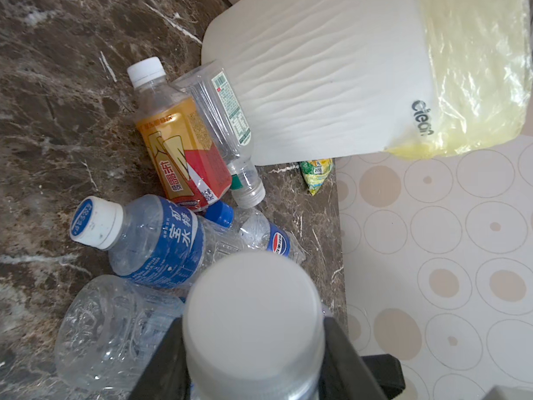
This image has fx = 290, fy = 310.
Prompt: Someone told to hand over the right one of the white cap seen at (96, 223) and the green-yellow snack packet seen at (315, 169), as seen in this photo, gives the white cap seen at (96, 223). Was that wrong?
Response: Yes

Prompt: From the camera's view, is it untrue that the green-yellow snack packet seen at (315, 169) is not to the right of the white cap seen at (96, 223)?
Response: Yes

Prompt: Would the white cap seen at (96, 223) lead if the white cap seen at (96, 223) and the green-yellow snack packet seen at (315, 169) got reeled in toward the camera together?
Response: Yes

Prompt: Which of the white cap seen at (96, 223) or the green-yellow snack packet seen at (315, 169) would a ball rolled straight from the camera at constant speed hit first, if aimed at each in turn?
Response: The white cap

